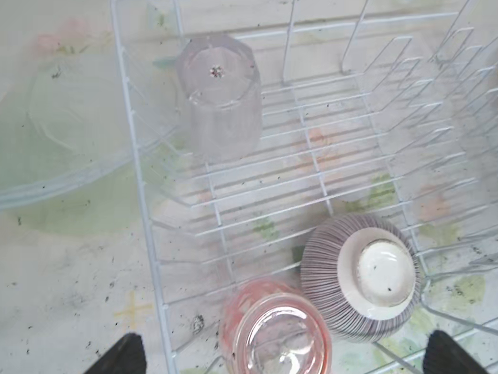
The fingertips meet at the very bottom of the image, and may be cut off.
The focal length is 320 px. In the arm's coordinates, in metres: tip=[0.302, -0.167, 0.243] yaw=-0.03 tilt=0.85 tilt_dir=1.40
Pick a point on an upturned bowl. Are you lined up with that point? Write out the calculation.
Upturned bowl: at (360, 278)
Where the gripper would land if lowered straight down: (253, 329)
Offset right in the image ≈ 0.086 m
Offset up in the image ≈ 0.031 m
Image right, in the arm's axes = (cos(yaw), sin(yaw)) = (cos(-0.03), sin(-0.03)) = (1.000, -0.030)
Image up, in the arm's axes = (-sin(yaw), cos(yaw)) = (0.030, 1.000)
Move = offset right × image right + offset up × image up = 0.086 × (1.000, -0.030) + 0.031 × (0.030, 1.000) = (0.087, 0.028) m
Goal = tip + move = (0.302, -0.167) + (0.087, 0.028) = (0.389, -0.139) m
Distance to move = √(0.087² + 0.028²) = 0.091 m
Lined up (within 0.02 m)? 0.091 ≥ 0.02, so no
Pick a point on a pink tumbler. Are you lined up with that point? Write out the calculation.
Pink tumbler: at (275, 355)
Where the gripper would land if lowered straight down: (253, 329)
Offset right in the image ≈ 0.014 m
Offset up in the image ≈ -0.014 m
Image right, in the arm's axes = (cos(yaw), sin(yaw)) = (cos(-0.03), sin(-0.03)) = (1.000, -0.030)
Image up, in the arm's axes = (-sin(yaw), cos(yaw)) = (0.030, 1.000)
Move = offset right × image right + offset up × image up = 0.014 × (1.000, -0.030) + (-0.014) × (0.030, 1.000) = (0.014, -0.014) m
Goal = tip + move = (0.302, -0.167) + (0.014, -0.014) = (0.316, -0.181) m
Distance to move = √(0.014² + (-0.014)²) = 0.01980 m
Lined up (within 0.02 m)? 0.01980 < 0.02, so yes
